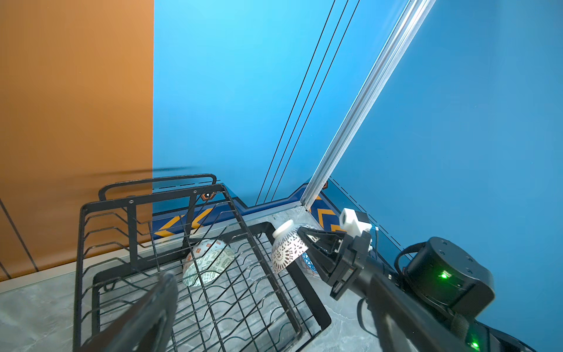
pixel x=477, y=203 distance from lens ... 48 cm
pixel x=472, y=157 / pixel x=455, y=209 distance ... 13 cm
pixel x=148, y=266 camera distance ... 43 cm
farther from camera (pixel x=215, y=130 vs pixel x=455, y=209) ... pixel x=455, y=209
measured depth of pixel x=97, y=252 ... 46 cm
range to pixel x=416, y=17 ... 52 cm
distance from camera to pixel x=472, y=157 ... 48 cm
